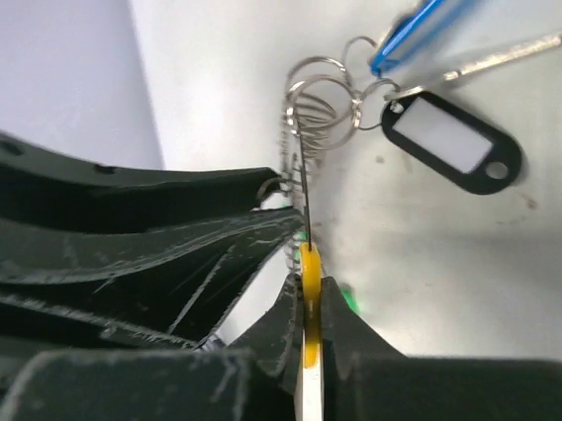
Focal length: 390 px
I need the width of the black tag at pixel (467, 150). Answer in a sentence. From the image, the width of the black tag at pixel (467, 150) is estimated at 0.02 m.
Estimate the distance between the camera and the black tag at pixel (467, 150). Answer in a sentence. The range from the camera to the black tag at pixel (467, 150) is 0.13 m.
Could you estimate how far the blue-tagged key at pixel (417, 30) is from the camera? Answer in a sentence. The z-distance from the camera to the blue-tagged key at pixel (417, 30) is 0.14 m.
